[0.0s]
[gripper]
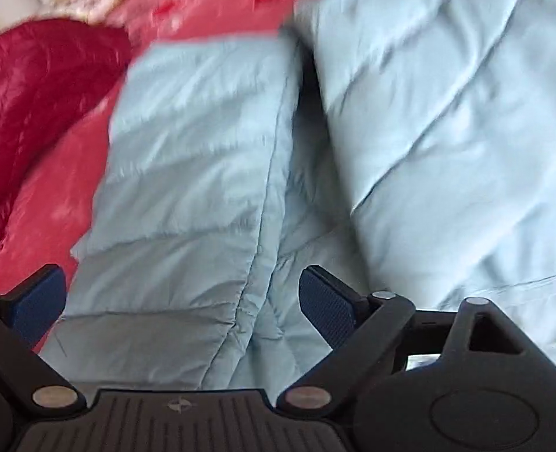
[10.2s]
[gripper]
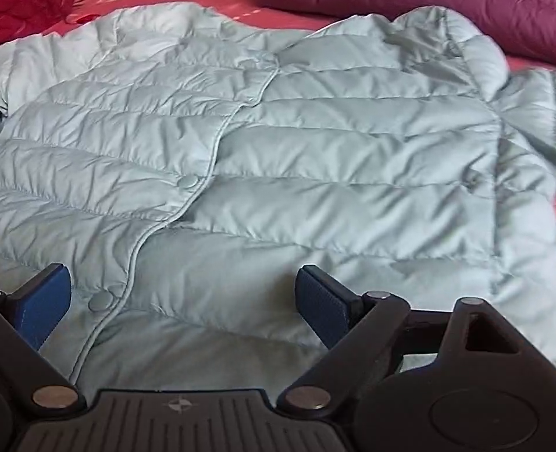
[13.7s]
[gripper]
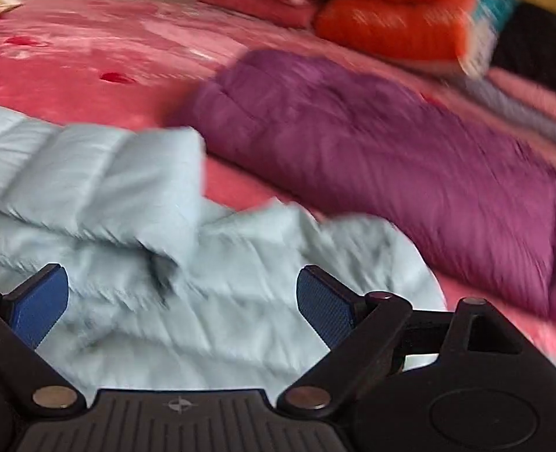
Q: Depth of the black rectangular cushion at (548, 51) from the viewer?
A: 39.7 inches
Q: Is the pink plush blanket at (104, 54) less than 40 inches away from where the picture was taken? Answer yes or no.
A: Yes
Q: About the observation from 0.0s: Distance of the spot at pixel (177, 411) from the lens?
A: 2.2 inches
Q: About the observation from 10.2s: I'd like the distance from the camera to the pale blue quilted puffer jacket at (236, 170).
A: 7.7 inches
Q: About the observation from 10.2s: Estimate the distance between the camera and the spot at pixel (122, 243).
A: 6.5 inches
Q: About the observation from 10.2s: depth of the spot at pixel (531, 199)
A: 6.7 inches
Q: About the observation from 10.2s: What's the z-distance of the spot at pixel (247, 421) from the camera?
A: 2.2 inches
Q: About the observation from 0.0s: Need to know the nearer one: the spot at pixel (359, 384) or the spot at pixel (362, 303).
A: The spot at pixel (359, 384)
